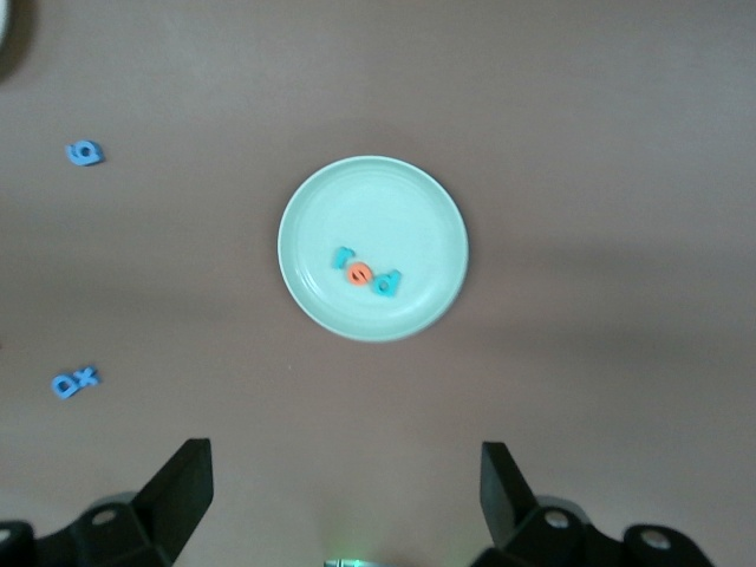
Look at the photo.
- the plate @ [373, 235] forward separation from fingertips along the tool axis (cm): 34.0
- the plate @ [373, 235] L-R distance from jaws (cm; use signs: + is right): 0.6
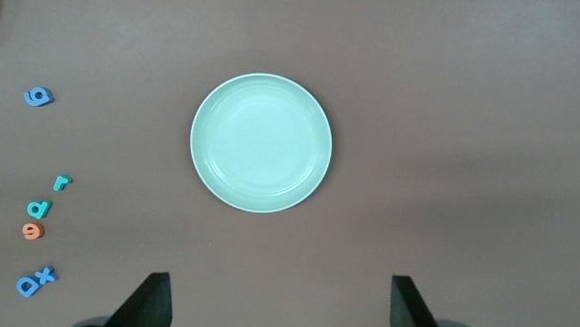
- the blue plate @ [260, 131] forward separation from fingertips along the tool axis (cm): 38.6
- the blue plate L-R distance from jaws (cm; positive means right): -5.6
